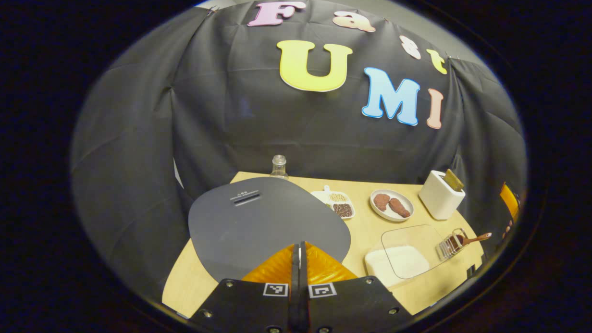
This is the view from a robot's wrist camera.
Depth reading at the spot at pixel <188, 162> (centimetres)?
Around 68.0 cm.
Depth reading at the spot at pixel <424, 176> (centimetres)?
Around 87.2 cm.
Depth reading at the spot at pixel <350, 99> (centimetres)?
Around 64.2 cm.
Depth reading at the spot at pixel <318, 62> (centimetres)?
Around 56.3 cm.
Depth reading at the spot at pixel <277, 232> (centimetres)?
Around 18.9 cm.
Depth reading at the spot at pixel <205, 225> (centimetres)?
Around 18.0 cm.
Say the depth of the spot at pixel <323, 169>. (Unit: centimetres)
Estimated at 80.8 cm.
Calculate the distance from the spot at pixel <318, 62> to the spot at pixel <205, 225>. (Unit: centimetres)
It comes to 79.2 cm.
